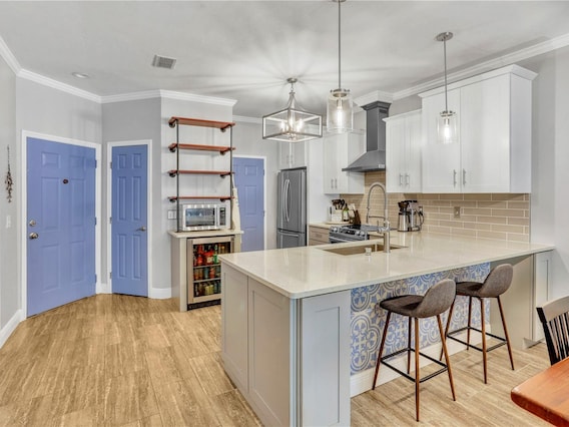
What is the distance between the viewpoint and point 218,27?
2.79m

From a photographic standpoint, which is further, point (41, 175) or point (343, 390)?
point (41, 175)

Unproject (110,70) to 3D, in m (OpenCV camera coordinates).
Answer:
(-1.86, -1.53, 3.73)

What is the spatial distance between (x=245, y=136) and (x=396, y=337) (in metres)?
4.35

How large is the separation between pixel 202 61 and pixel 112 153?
6.71 feet

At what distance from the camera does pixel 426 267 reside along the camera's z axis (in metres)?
2.18

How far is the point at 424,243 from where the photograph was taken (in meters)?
3.24

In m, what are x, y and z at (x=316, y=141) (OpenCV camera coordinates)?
(0.50, -1.13, 5.45)

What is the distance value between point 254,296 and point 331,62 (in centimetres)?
251

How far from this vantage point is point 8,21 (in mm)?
2737

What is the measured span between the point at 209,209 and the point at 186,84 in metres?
1.56

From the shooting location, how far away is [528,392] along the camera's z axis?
105 cm

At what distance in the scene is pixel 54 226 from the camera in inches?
162

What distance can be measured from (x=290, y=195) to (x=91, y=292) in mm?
3169

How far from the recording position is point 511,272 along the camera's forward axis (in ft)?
8.17

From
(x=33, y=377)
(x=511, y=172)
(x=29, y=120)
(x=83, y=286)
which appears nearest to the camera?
(x=33, y=377)

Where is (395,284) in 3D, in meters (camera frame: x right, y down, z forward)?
(0.81, 0.52, 2.53)

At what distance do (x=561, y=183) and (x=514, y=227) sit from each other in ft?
1.78

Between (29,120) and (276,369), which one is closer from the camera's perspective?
(276,369)

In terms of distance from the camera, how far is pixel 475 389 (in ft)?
7.75

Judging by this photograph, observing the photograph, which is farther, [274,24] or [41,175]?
[41,175]

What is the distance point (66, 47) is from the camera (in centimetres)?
318

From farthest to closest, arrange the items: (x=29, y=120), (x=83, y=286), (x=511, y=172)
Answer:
(x=83, y=286) → (x=29, y=120) → (x=511, y=172)
